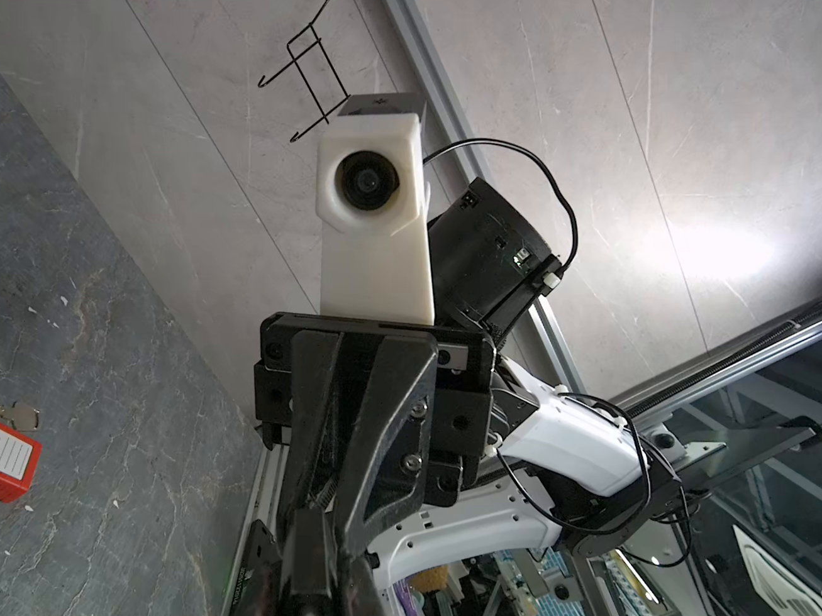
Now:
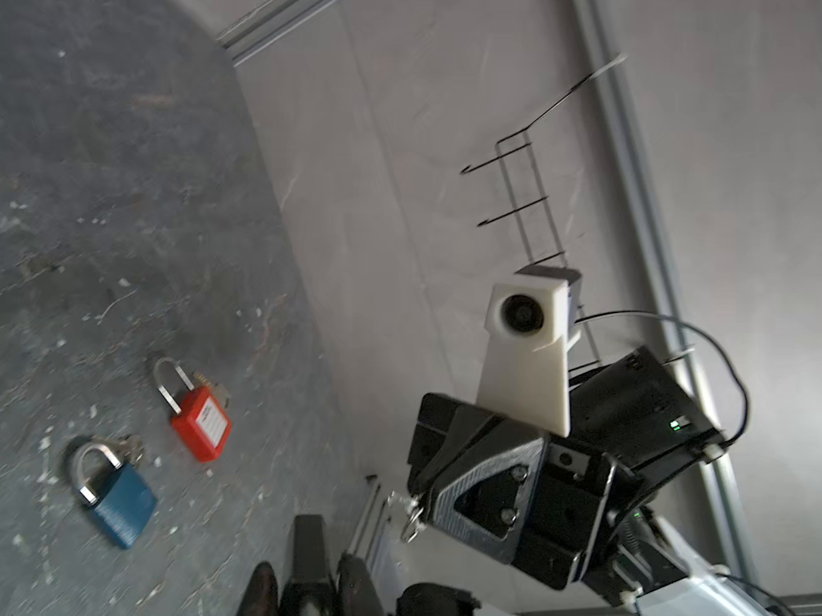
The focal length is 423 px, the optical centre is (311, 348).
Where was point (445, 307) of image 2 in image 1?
[285, 235]
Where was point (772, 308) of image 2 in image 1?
[558, 159]
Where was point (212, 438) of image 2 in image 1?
[13, 471]
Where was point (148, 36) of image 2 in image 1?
out of view
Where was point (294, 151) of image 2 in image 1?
[68, 96]
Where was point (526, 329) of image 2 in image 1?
moved
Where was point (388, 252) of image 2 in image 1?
[211, 191]
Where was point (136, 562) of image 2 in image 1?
out of view
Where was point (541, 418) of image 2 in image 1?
moved
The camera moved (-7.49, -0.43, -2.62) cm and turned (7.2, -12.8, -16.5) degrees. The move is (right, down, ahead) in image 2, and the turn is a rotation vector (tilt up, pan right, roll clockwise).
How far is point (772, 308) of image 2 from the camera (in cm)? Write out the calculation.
Same point in image 1: (558, 159)
Lens distortion: small, but non-square pixels can throw off triangulation
Depth ≈ 54.1 cm
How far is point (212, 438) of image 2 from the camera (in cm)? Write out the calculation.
Same point in image 1: (13, 471)
Lens distortion: small
With the camera's turn undone = (13, 471) rotated by (-7.2, 12.8, 16.5) degrees = (103, 441)
Parallax in x = 103 - 212 = -109 px
Pixels from centre = 103 - 311 = -208 px
Depth = (focal length · move right - pixels from centre · move ahead) / parallax = (423 · (-7.49) - (-208) · (-2.62)) / (-109) = (-3168.27 - 544.96) / (-109) = -3713.23 / (-109) = 34.1 cm
